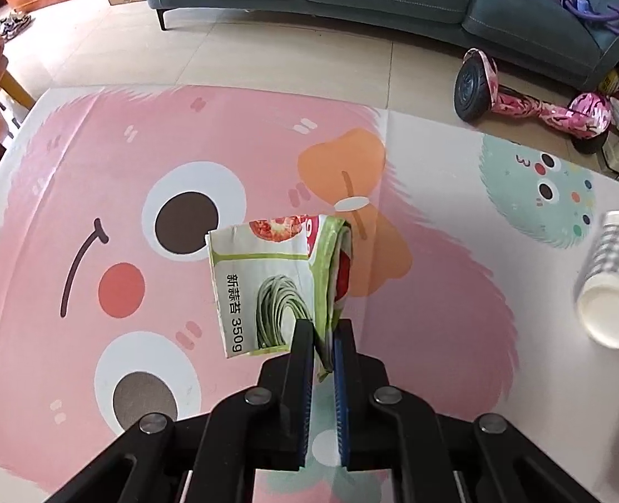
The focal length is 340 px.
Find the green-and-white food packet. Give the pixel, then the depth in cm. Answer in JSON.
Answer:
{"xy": [278, 290], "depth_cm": 13.3}

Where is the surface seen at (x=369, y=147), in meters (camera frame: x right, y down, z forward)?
(0.043, -0.074, 0.234)

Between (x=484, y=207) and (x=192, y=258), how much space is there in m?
0.201

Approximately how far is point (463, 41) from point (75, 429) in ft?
4.800

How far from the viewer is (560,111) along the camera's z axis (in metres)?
0.980

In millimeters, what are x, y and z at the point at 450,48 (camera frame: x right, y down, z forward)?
(633, -924, 1262)

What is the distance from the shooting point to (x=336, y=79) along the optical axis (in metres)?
1.173

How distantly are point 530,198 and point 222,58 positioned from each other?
53.74 inches

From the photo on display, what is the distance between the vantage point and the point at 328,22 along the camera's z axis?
1300mm

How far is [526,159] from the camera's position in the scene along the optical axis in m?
0.235

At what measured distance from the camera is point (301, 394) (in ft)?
0.272

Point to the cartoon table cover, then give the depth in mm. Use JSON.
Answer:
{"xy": [56, 221], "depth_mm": 213}

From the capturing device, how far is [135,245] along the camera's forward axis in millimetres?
207

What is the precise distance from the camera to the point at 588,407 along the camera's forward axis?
0.548 feet

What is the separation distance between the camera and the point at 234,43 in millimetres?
1261

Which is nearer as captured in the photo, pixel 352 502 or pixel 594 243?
pixel 352 502

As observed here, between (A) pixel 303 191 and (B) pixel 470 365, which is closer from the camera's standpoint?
(B) pixel 470 365

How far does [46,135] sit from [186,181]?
18.1 centimetres

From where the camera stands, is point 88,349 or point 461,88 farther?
point 461,88
